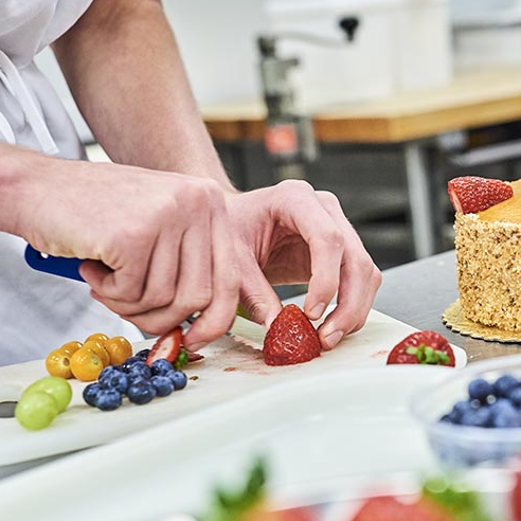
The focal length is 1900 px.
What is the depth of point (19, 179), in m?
1.184
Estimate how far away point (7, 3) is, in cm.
141.5
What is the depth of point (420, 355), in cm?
117.0
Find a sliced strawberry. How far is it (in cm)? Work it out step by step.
Position in the image: (423, 351)
Opposite edges: (388, 354), (452, 349)
Span in the image = sqrt((452 - 388)**2 + (354 - 349)**2) = 64 px
True span ~ 4.0 cm
Distance from the camera = focal length * true span / span in the image = 1900 * 4.0 / 64 = 118.8 cm
